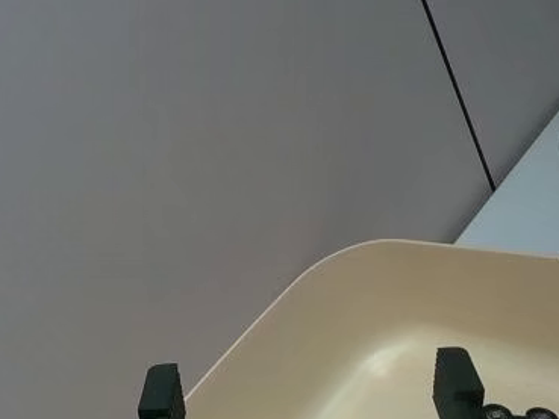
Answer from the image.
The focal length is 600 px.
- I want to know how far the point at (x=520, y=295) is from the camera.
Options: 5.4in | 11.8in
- 11.8in
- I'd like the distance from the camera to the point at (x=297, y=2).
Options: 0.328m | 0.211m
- 0.328m
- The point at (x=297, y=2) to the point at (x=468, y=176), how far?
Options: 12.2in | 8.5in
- 8.5in
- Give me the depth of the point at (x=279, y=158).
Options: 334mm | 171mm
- 334mm
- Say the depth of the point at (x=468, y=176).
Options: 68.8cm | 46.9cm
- 46.9cm
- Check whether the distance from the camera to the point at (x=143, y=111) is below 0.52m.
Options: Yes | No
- Yes
